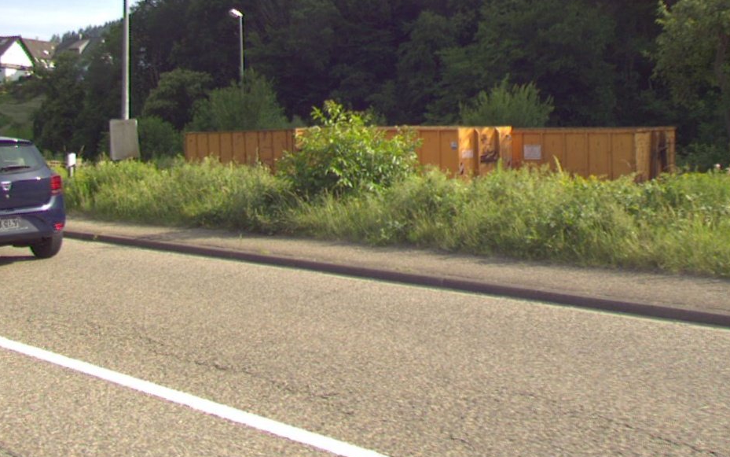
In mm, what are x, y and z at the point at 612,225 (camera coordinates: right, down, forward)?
(2601, -40, 8267)

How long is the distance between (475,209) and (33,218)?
4.88 m

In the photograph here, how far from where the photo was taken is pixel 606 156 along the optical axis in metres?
21.9

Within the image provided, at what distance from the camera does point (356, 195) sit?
1127 centimetres

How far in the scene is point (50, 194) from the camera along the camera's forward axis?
26.7ft

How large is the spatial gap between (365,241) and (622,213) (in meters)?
3.12

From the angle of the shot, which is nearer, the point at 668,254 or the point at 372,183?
the point at 668,254

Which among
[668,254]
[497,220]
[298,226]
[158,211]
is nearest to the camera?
[668,254]

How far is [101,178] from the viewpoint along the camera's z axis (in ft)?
28.2

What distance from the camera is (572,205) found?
27.2 feet

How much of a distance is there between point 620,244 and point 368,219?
3.39 meters

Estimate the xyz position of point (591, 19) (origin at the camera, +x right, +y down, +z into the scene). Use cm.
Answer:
(2233, -1997, 7514)

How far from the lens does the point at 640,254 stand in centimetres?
768

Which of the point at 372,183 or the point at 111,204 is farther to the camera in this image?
the point at 372,183

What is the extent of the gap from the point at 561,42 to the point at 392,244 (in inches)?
2754

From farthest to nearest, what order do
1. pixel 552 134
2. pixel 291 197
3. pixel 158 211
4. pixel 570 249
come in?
pixel 552 134 → pixel 158 211 → pixel 291 197 → pixel 570 249

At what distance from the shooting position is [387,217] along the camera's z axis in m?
9.97

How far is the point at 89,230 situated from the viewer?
8.45 meters

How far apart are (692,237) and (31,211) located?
21.7 feet

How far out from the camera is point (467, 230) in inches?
359

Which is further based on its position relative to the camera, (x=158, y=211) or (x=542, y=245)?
(x=158, y=211)

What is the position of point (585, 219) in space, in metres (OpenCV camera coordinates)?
(2.33, -0.11, 8.33)

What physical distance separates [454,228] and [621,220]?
197 cm
